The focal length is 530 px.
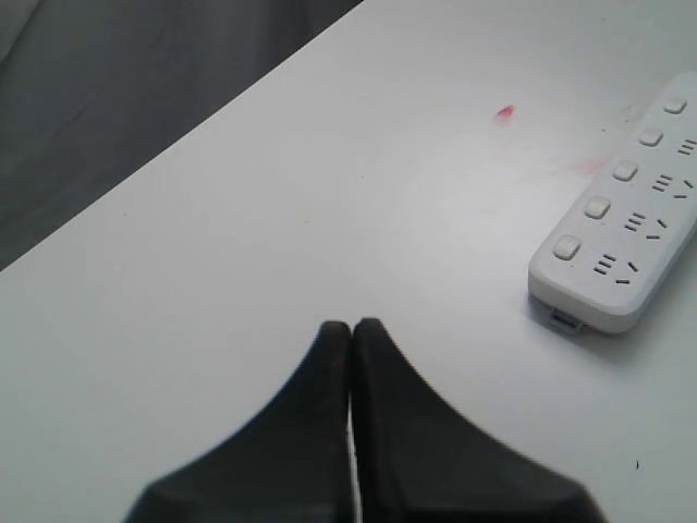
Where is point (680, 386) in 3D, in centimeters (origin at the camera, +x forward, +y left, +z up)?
(32.4, -20.0, -8.9)

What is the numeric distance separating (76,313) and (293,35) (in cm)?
93.2

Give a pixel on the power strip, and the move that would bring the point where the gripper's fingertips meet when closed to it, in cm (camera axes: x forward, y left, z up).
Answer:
(623, 229), offset (24.4, -18.4, 3.7)

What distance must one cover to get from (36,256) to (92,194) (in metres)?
0.50

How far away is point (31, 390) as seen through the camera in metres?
0.43

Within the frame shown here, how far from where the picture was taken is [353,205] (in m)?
0.49

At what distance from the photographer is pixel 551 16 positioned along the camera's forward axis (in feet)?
2.04

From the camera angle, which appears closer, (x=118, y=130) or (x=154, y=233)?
(x=154, y=233)

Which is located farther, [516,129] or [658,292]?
[516,129]

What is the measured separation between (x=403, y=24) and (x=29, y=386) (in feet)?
1.87

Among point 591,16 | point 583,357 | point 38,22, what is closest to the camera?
point 583,357

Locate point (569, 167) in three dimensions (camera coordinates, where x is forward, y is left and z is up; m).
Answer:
(0.463, -0.191, 0.060)

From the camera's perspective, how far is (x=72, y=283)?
19.95 inches

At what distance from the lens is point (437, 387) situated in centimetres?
35.7

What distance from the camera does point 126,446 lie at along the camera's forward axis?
381mm

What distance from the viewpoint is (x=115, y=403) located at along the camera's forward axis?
40.6 cm

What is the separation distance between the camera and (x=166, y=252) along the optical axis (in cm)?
50.6

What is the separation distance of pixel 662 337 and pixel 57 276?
1.674ft
